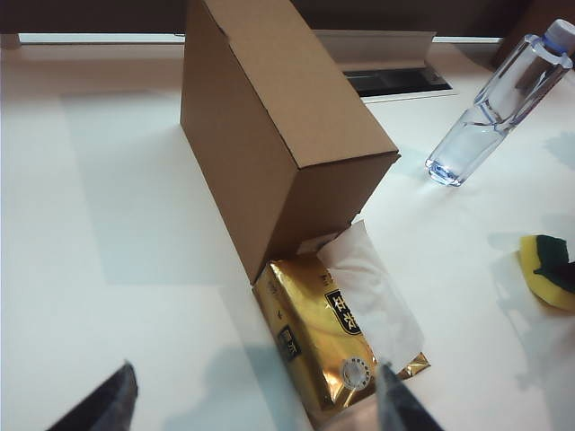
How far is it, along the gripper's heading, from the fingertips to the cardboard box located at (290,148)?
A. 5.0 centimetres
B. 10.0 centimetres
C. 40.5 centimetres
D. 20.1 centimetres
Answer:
D. 20.1 centimetres
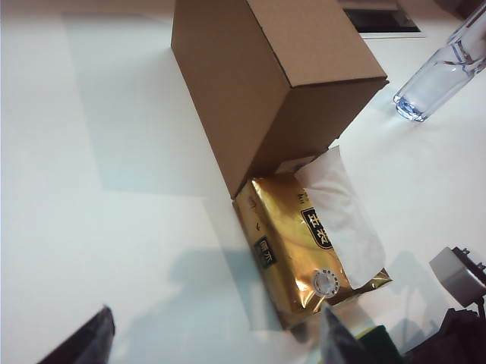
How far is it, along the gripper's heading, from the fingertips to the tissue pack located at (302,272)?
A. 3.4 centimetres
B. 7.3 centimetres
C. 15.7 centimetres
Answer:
C. 15.7 centimetres
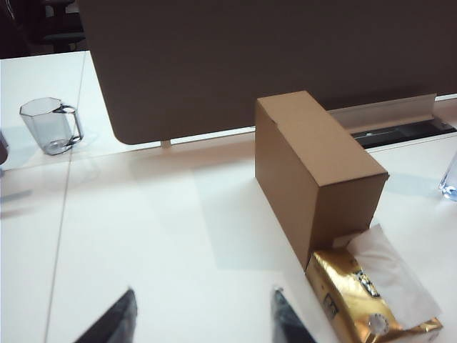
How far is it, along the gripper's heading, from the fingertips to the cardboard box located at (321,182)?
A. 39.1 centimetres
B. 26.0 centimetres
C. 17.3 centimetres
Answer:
B. 26.0 centimetres
